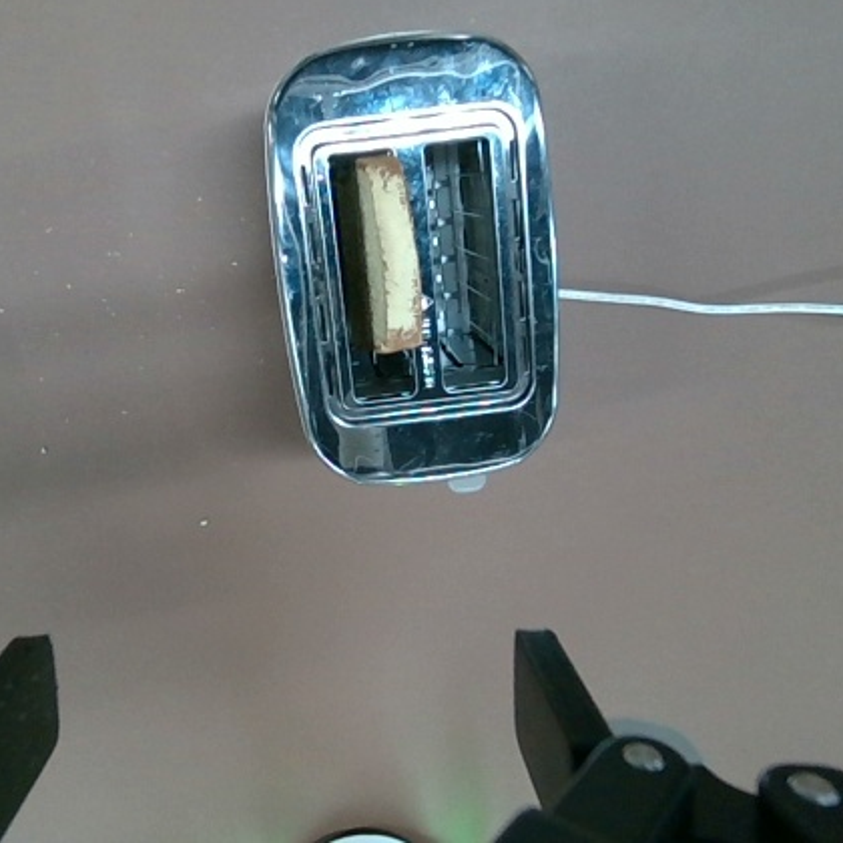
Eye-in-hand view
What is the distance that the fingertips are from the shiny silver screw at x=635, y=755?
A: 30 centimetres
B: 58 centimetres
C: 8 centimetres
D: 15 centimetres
C: 8 centimetres
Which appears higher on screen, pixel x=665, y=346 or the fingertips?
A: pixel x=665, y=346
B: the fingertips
A: pixel x=665, y=346
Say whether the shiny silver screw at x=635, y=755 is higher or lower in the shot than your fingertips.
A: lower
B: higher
A: lower
